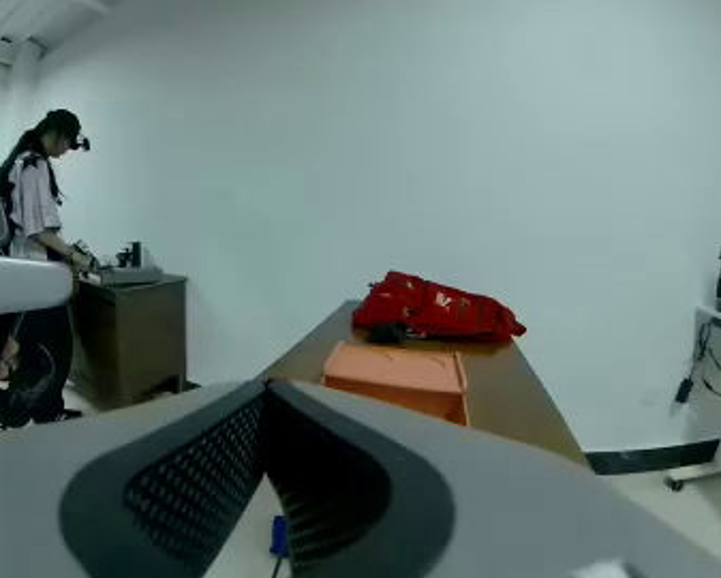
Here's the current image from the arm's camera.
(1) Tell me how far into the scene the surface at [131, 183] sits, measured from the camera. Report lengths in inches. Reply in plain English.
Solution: Measured from the camera, the surface at [131, 183] is 60.8 in away.
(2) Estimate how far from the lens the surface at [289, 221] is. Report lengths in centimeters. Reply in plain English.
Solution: The surface at [289, 221] lies at roughly 139.5 cm from the camera.
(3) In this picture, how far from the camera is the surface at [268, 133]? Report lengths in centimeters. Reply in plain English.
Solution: The distance from the camera to the surface at [268, 133] is 133.6 cm.
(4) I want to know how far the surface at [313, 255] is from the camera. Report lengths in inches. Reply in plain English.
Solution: The estimated depth of the surface at [313, 255] from the camera is 55.3 in.
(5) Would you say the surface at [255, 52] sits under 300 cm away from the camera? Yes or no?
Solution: yes
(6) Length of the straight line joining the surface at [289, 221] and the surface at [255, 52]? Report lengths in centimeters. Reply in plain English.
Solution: A straight line from the surface at [289, 221] to the surface at [255, 52] would be 88.4 cm long.
